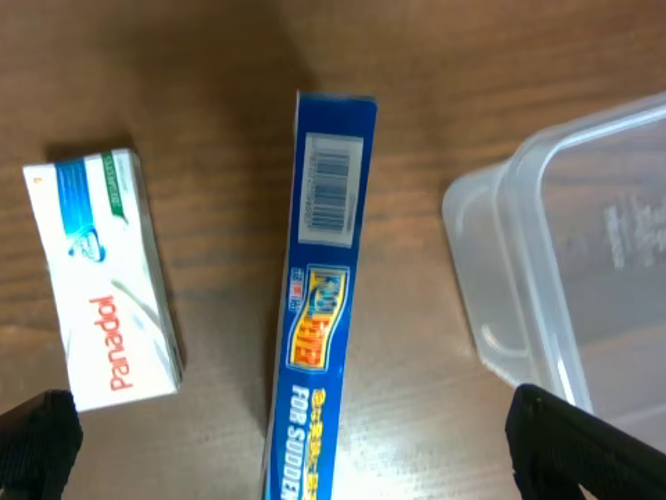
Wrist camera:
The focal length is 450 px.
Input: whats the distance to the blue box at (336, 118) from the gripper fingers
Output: About 9.5 centimeters.
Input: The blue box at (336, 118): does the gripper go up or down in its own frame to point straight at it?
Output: Up.
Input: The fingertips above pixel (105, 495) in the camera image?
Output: Yes.
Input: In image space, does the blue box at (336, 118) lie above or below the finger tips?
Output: Above.
